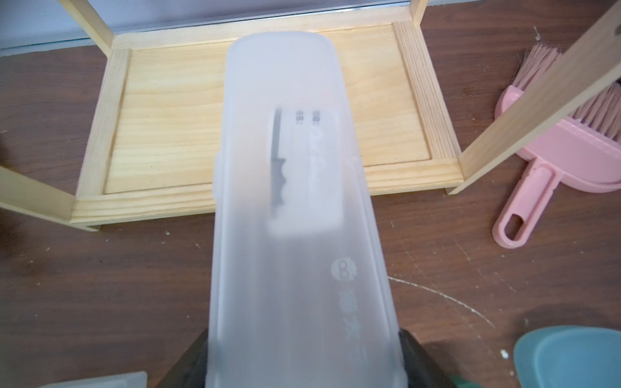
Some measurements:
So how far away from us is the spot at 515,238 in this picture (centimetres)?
Around 17.3cm.
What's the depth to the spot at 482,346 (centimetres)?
Around 15.2cm.
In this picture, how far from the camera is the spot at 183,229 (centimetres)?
Around 18.0cm.
